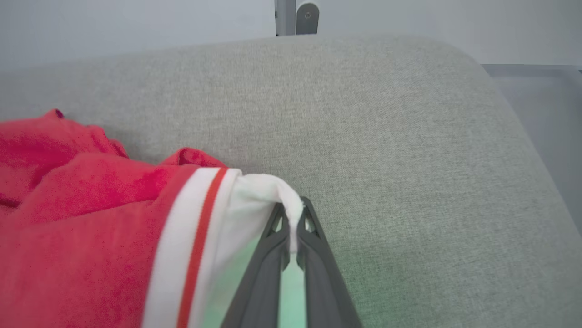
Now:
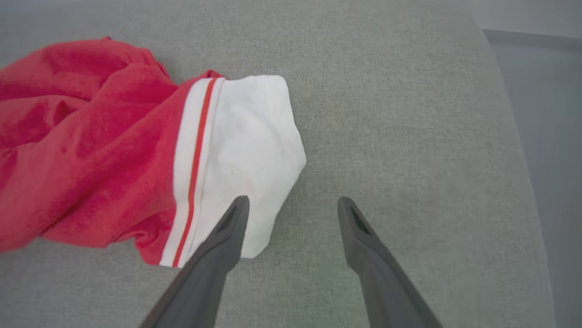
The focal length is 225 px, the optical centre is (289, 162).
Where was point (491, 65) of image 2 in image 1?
[514, 109]
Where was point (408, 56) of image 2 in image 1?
[421, 107]
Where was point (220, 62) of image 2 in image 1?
[199, 131]
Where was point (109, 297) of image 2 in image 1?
out of view
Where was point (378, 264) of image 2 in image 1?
on the gripper
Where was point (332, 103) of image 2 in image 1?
[345, 172]
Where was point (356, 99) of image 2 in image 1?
[373, 164]
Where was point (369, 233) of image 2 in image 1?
on the gripper
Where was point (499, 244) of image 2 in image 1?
out of view
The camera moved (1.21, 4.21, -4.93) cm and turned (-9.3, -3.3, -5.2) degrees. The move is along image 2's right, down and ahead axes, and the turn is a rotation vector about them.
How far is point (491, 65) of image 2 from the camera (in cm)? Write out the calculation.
In image 1: (514, 109)
Lens distortion: too large to triangulate
Depth ≈ 22.9 cm
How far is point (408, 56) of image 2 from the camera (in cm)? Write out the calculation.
In image 1: (421, 107)
Lens distortion: small
With the camera's turn undone = (421, 107) rotated by (9.3, 3.3, 5.2) degrees = (453, 78)
Disparity in x = 453 - 408 = 45 px
Pixels from centre = 453 - 289 = 164 px
Depth = (focal length × move right - pixels from centre × move ahead) / disparity = (225 × 1.21 - 164 × (-4.93)) / 45 = (272.25 - (-808.52)) / 45 = 1080.77 / 45 = 24.0 cm
